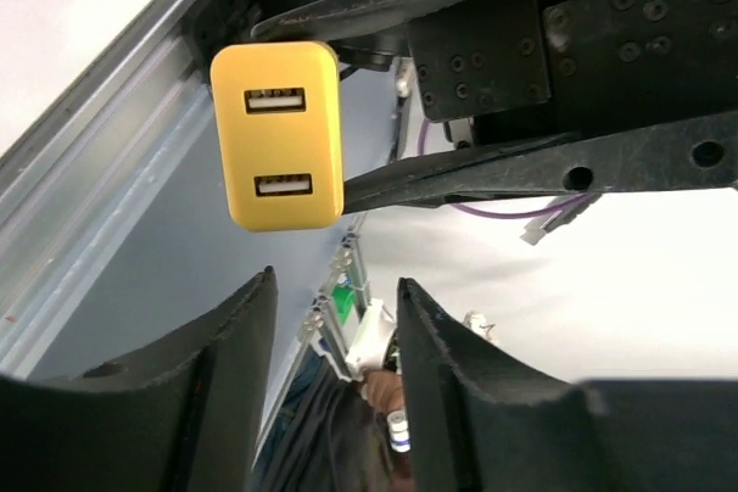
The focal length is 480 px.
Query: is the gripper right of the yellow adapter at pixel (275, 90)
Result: Yes.
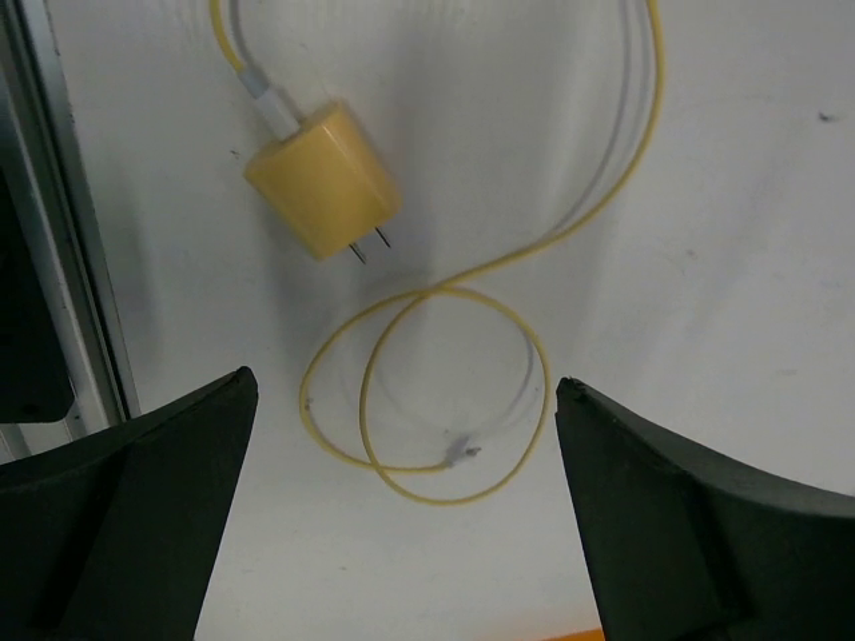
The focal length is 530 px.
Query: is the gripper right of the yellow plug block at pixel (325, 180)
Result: Yes.
